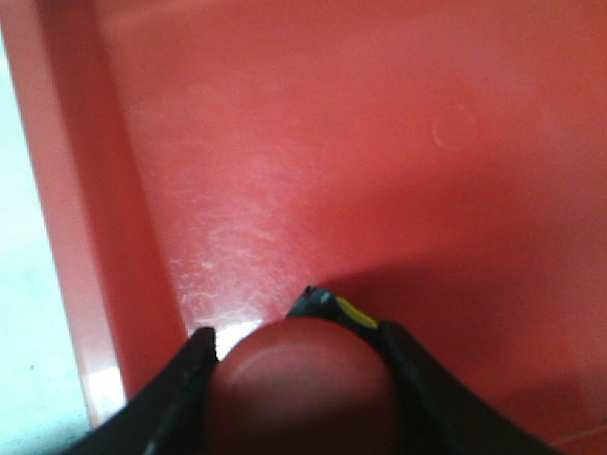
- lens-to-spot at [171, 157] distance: 19.1cm
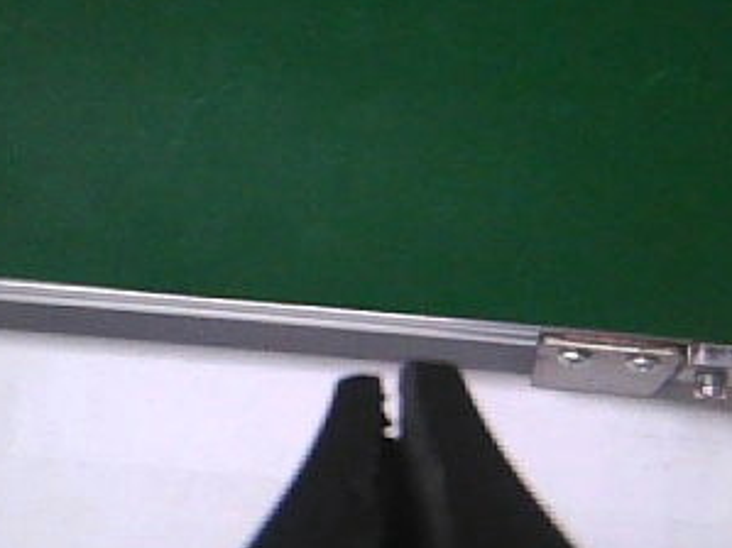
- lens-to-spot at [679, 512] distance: 33.5cm
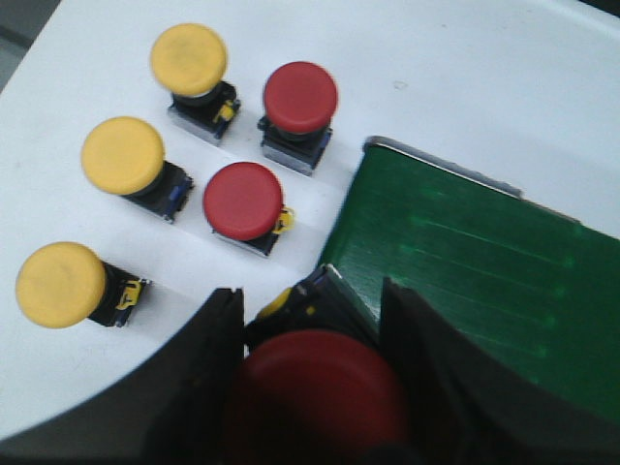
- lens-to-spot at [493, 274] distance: 22.9cm
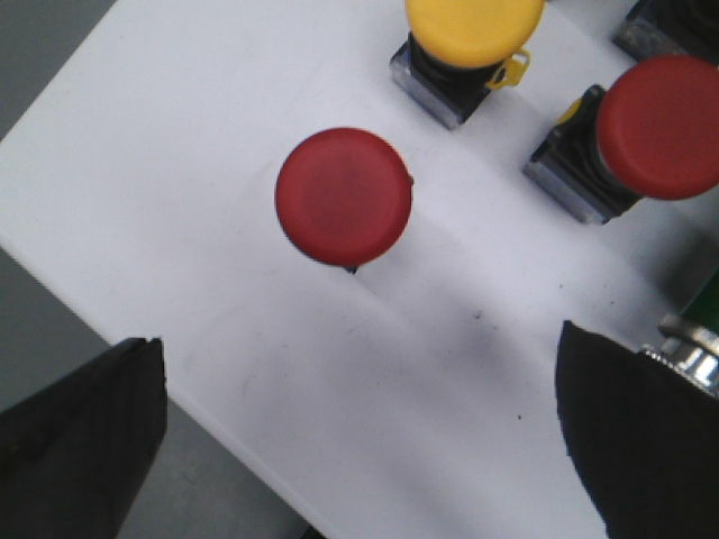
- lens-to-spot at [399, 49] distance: 20.8cm
